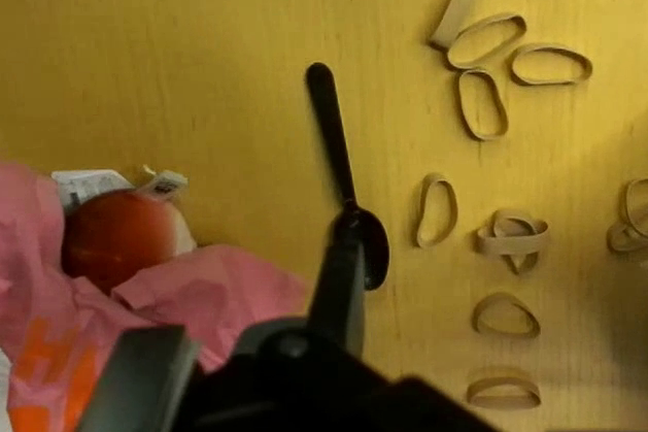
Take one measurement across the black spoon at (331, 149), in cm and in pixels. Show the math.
Real size ≈ 15.0 cm
Edges: (306, 74), (377, 286)
Apparent size = √((377 - 306)² + (286 - 74)²) = 224 px
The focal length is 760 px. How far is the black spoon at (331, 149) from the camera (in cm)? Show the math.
Depth = focal length × real size / apparent size = 760 × 15.0 / 224 = 50.9 cm
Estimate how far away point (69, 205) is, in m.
0.49
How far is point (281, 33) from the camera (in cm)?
46.3
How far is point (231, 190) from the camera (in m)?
0.50
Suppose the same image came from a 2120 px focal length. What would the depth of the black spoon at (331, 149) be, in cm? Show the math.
Depth = focal length × real size / apparent size = 2120 × 15.0 / 224 = 142.0 cm
